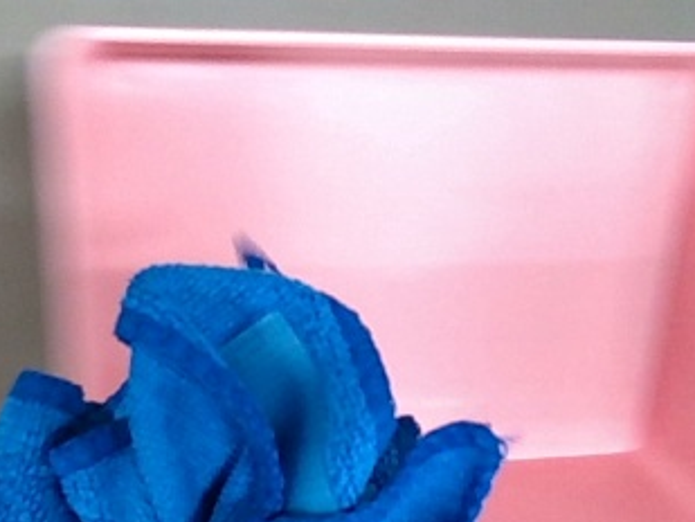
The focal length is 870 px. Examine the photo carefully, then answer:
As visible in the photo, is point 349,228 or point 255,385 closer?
point 255,385

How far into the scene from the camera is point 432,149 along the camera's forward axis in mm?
420

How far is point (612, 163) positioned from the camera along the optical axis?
17.44 inches

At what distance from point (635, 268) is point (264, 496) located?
14.39 inches

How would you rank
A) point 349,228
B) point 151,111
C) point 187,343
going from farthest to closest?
point 349,228 → point 151,111 → point 187,343

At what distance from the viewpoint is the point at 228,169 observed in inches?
15.74

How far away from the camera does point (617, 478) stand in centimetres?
48.7

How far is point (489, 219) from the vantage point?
0.436m

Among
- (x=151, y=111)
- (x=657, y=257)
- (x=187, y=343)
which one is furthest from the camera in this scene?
(x=657, y=257)

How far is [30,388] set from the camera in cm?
15.3

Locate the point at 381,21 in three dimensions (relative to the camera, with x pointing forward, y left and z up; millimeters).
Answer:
(398, -14, 106)

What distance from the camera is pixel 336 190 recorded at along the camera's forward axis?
0.414m

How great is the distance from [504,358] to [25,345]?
0.242m

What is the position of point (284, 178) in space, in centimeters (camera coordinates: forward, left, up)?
(40.7, 3.0, 3.8)

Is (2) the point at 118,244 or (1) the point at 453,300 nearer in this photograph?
(2) the point at 118,244

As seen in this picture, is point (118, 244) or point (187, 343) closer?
point (187, 343)

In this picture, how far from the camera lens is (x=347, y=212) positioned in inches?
16.45

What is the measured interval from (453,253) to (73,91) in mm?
194

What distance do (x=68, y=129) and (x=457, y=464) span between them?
280 mm

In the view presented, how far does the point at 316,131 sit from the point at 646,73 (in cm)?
16.2

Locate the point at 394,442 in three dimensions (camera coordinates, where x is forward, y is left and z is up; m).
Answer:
(0.160, -0.009, -0.034)

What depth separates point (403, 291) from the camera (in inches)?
17.17

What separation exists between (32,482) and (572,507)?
37.4cm
